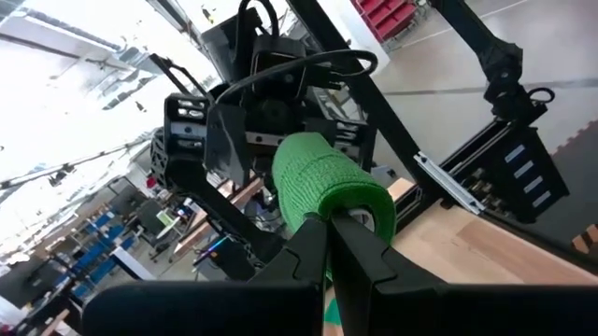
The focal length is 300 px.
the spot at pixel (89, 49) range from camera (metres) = 3.8
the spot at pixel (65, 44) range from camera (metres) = 3.5
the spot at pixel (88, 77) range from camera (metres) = 4.1
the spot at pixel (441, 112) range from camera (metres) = 2.8
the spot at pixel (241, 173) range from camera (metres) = 0.2
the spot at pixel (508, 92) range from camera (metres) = 0.6
